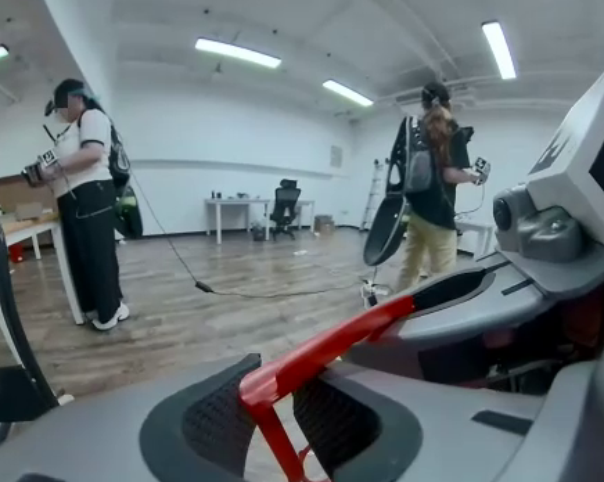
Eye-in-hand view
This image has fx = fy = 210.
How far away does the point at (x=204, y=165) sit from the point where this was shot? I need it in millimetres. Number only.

3628

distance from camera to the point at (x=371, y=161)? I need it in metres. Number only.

5.21

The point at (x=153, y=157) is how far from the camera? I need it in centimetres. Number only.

300

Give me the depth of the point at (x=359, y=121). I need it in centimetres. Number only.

526

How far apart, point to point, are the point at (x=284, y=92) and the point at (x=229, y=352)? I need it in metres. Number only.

4.97

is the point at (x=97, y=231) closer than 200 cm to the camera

Yes

